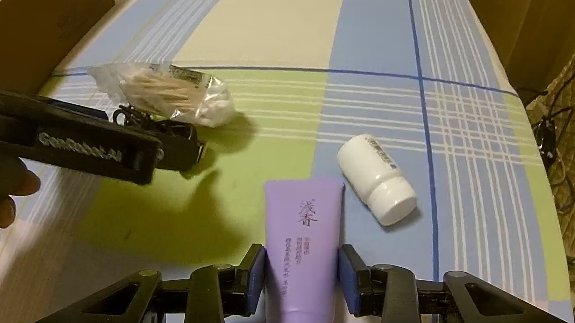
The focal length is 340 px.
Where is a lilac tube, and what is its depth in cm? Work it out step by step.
Pixel: (304, 257)
Edge pixels: (269, 261), (335, 261)
Apparent span = 335 - 269 = 66 px
Actual span ≈ 2.7 cm
Depth = focal length * actual span / apparent span = 340 * 2.7 / 66 = 13.9 cm
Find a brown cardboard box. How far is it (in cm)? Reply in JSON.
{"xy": [33, 17], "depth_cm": 25.1}
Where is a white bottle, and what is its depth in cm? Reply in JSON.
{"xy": [378, 185], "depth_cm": 16.9}
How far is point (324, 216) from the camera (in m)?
0.142
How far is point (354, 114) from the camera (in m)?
0.232
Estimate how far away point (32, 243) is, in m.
0.179
